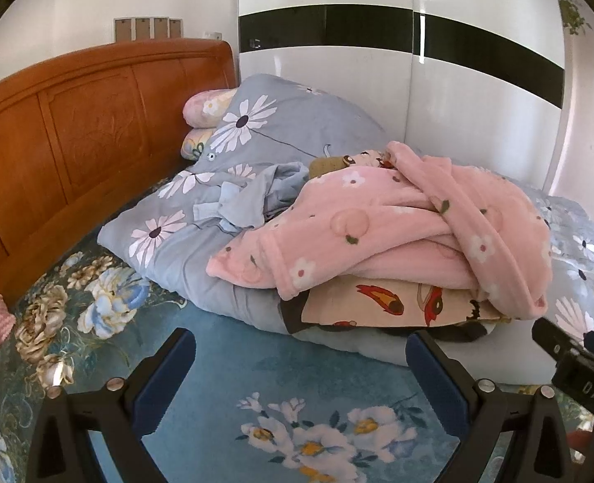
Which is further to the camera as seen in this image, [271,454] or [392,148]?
[392,148]

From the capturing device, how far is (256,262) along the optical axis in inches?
15.36

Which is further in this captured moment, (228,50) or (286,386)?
(228,50)

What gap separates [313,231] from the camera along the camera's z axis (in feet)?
1.043

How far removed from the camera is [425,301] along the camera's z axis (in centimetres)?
29.4

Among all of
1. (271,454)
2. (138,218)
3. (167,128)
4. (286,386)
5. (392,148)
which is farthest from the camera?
(167,128)

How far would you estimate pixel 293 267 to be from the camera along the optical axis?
31.0 cm

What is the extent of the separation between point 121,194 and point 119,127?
0.889 feet

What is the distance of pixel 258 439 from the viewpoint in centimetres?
25.2

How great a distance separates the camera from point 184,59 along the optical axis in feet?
3.170

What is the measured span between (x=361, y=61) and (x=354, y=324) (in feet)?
5.417

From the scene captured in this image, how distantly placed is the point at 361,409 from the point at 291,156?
70.4cm

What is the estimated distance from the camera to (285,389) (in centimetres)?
31.9

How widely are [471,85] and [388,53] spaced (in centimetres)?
56.3

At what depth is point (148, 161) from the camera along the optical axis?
3.060 ft

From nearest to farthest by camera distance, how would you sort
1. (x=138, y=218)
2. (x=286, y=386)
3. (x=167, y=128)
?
1. (x=286, y=386)
2. (x=138, y=218)
3. (x=167, y=128)

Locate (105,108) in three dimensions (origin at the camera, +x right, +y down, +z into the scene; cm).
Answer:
(-71.3, -50.0, 65.3)

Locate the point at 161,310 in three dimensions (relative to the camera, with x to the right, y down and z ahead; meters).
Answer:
(-0.265, 0.133, 0.434)

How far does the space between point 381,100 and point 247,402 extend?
1.704 meters

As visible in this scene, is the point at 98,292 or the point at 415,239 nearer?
the point at 415,239

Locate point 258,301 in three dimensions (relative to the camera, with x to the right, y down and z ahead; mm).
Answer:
(-62, 96, 398)

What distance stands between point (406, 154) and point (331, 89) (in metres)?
1.406

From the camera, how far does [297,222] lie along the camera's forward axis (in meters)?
0.341
